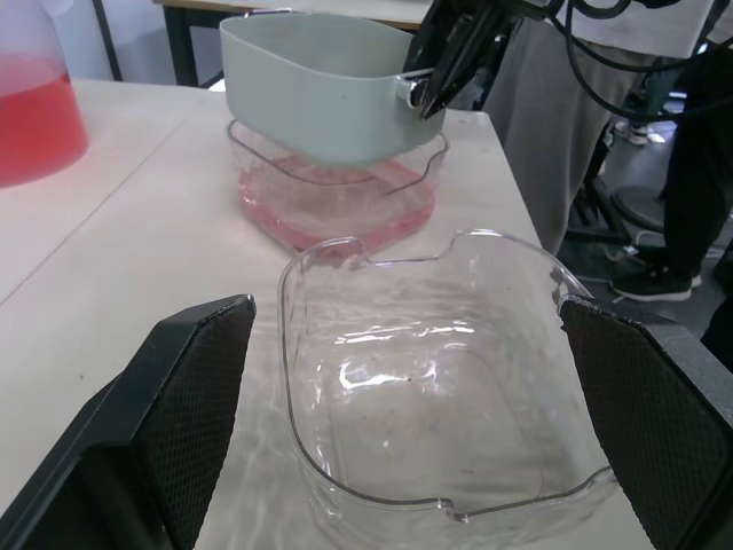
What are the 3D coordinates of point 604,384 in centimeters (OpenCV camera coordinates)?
(4.4, 2.0, 8.3)

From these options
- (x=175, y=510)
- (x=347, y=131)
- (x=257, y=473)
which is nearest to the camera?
(x=175, y=510)

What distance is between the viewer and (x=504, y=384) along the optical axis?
0.887 ft

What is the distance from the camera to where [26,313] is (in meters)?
0.29

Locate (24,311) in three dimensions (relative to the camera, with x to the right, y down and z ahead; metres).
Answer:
(-0.227, 0.022, 0.292)

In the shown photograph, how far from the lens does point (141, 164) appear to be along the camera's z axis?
1.517 ft

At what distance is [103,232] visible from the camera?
14.46 inches

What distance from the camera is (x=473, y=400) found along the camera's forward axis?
0.854 ft

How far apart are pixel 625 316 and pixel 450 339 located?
0.721 feet

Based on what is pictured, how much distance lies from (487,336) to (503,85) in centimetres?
87.5

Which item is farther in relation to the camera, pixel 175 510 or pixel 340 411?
pixel 340 411

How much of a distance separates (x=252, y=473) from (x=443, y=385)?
117mm

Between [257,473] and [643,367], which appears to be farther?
[257,473]

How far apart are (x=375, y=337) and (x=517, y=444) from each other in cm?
10.5

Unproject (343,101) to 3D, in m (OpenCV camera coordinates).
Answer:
(-0.016, -0.107, 0.274)

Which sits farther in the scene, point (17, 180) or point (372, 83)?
point (17, 180)

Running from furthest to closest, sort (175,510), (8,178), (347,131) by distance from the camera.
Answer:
(8,178) → (347,131) → (175,510)

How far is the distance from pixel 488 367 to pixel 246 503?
15.8cm

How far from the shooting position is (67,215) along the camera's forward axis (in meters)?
0.38

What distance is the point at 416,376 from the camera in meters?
0.27

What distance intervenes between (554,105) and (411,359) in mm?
828

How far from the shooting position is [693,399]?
0.06m

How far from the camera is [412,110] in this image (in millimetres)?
297
